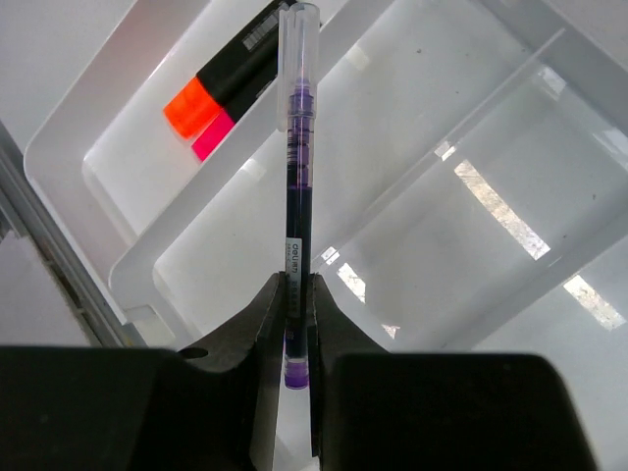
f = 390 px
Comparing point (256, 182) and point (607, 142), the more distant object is point (256, 182).
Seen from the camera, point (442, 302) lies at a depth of 20.6 centimeters.
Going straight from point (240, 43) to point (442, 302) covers 18.7 centimeters.
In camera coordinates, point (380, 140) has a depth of 21.3 centimeters.
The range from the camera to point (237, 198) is 24.1 centimeters.
